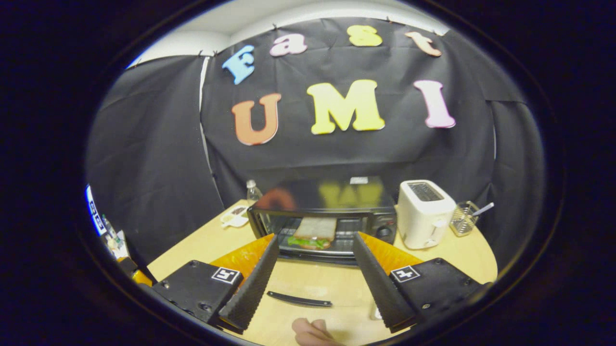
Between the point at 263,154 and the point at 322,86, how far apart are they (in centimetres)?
50.7

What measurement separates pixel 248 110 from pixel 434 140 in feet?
3.284

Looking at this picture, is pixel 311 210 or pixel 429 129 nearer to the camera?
pixel 311 210

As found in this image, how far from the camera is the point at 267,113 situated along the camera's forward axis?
28.62 inches

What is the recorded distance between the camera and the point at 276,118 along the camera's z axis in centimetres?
73.2

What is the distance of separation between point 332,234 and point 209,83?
1.143 meters

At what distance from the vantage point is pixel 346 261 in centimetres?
32.2

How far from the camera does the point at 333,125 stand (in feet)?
2.324

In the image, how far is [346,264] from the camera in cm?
31.5

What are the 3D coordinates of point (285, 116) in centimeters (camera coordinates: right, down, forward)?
(-12.2, -34.6, 72.1)

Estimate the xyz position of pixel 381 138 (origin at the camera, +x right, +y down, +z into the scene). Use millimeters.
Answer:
(351, -209, 676)

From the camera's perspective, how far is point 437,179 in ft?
2.066

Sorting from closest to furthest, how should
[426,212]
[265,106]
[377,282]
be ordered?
1. [377,282]
2. [426,212]
3. [265,106]

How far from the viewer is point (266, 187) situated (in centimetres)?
83.5

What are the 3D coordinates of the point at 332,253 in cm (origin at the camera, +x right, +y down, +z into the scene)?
(5.7, 22.2, 34.5)

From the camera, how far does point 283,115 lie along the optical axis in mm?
721

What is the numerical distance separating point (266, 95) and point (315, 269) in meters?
0.880

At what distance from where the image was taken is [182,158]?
694mm

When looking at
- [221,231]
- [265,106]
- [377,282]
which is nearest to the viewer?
[377,282]

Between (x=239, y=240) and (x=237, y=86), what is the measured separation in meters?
0.897

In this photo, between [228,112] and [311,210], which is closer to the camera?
[311,210]

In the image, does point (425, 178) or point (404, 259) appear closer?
point (404, 259)

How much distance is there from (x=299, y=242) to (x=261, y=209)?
0.510 ft
